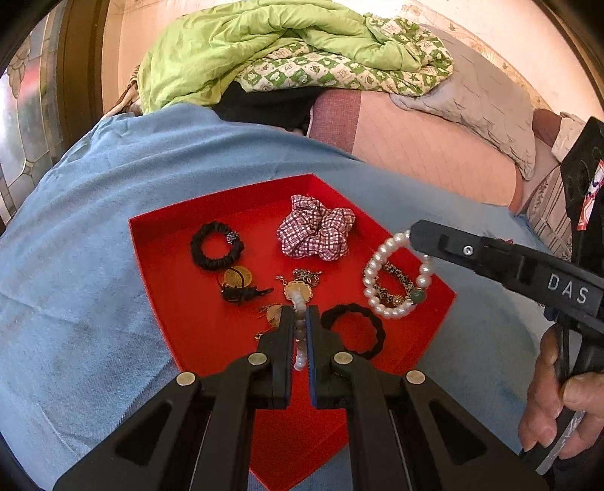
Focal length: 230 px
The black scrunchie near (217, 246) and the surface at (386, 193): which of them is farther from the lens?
the surface at (386, 193)
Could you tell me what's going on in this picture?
A black gripper reaches into a red tray of hair ties and jewellery set on a blue cloth, with cushions and a green blanket behind it and a hand holding another device at the right.
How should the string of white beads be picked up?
Grip it gently and lift it slowly so the string doesn't snap or snag on anything nearby.
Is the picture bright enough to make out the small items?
Yes, the scene is well lit and the small items are easy to make out.
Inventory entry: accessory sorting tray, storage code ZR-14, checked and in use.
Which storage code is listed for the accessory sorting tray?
Storage code ZR-14
